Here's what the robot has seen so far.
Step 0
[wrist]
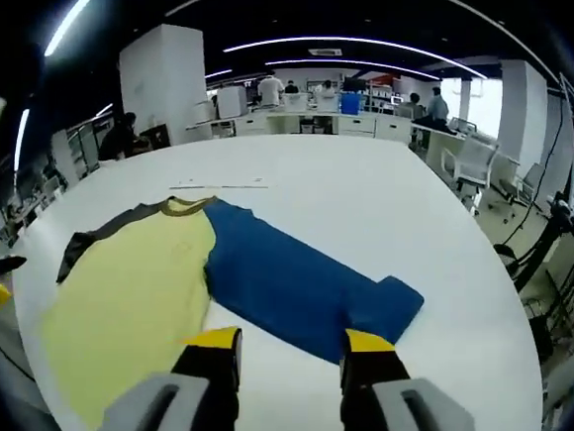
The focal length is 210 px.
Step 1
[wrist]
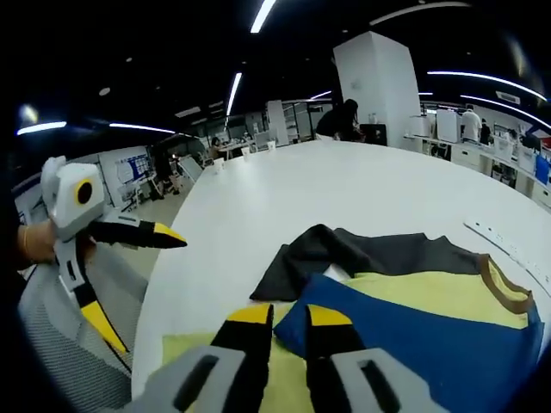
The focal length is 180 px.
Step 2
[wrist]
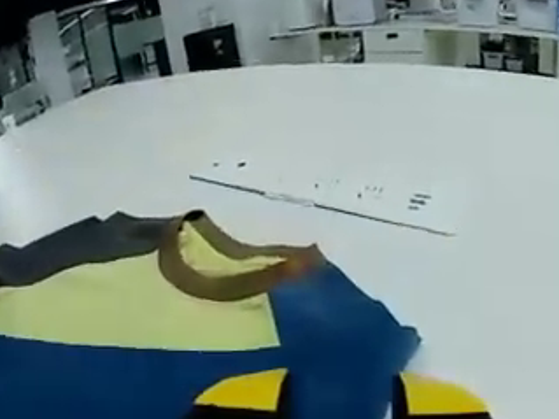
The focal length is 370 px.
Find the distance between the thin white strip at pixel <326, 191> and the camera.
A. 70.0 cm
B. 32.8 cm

B.

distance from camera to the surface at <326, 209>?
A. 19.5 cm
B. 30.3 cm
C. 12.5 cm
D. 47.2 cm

B.

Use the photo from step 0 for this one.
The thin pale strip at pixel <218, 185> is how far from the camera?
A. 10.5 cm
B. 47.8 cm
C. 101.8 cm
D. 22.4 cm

B.

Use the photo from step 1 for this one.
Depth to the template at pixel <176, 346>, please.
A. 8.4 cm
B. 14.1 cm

B.

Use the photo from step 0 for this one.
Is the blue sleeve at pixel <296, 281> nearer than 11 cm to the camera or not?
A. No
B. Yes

A.

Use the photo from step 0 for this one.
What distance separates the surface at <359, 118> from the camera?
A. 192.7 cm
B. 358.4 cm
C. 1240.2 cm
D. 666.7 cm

A.

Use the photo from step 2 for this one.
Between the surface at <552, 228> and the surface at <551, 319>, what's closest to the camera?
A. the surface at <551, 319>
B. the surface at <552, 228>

A.

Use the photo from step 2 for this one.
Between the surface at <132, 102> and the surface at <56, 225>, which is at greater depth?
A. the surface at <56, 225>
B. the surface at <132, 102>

B.

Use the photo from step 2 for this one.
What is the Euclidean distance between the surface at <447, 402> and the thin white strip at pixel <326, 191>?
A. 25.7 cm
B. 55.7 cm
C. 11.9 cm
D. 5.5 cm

A.

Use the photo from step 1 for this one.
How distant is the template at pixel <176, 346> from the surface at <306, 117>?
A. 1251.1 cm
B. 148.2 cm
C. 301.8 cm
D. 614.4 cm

D.

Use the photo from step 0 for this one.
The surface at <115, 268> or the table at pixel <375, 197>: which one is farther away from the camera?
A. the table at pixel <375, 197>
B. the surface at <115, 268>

A.

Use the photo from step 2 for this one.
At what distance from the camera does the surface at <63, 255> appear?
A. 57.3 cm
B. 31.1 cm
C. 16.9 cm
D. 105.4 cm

B.

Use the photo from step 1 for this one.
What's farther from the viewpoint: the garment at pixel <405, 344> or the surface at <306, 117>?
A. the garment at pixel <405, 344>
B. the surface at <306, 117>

B.

